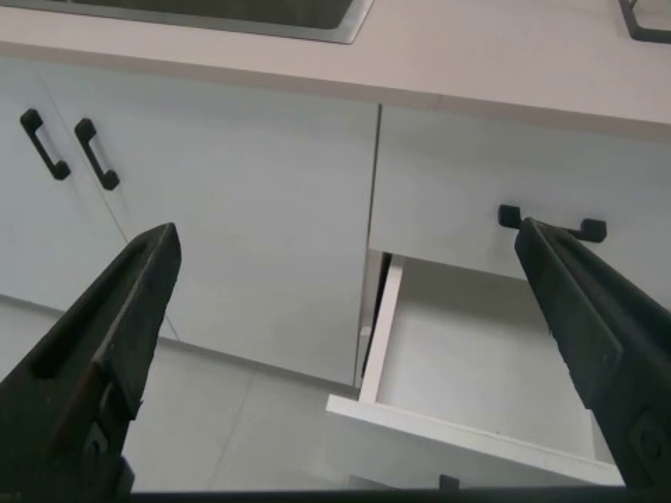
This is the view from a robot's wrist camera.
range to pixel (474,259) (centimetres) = 50.4
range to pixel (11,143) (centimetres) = 53.8
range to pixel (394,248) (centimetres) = 51.9
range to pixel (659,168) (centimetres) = 37.3
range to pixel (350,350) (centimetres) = 72.6
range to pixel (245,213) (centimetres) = 53.2
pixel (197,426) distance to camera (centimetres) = 82.8
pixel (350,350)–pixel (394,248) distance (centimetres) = 26.6
